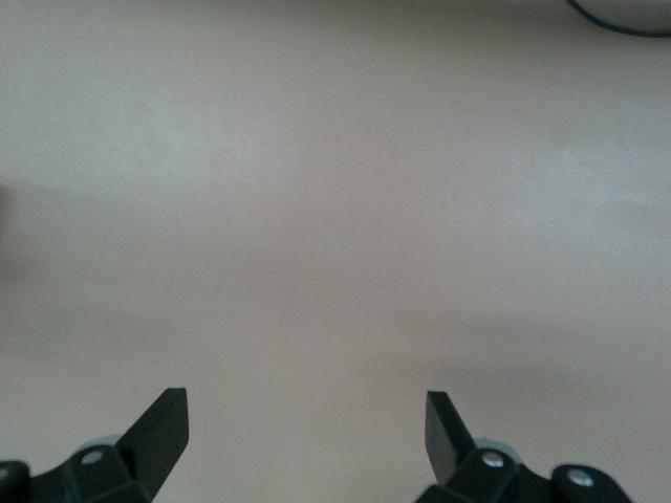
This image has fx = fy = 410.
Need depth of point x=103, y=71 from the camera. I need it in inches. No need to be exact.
It's about 21 inches away.
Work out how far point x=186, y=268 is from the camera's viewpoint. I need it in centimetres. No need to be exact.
I'd say 57 centimetres.
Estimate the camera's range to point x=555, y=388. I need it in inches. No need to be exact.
Around 23 inches.
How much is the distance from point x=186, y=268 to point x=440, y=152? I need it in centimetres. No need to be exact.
Somewhere around 39 centimetres.
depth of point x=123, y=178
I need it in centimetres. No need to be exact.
Its depth is about 56 centimetres.
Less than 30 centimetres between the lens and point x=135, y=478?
Yep.
